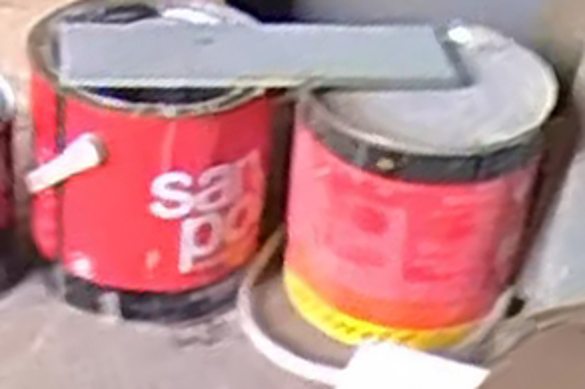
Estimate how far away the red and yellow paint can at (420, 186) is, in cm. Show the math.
Edge pixels: (448, 28), (448, 348)
Actual size ≈ 20.5 cm
Apparent size = 348 − 28 = 320 px
Focal length ≈ 1510 px
Distance = focal length × actual size / apparent size = 1510 × 20.5 / 320 = 96.7 cm
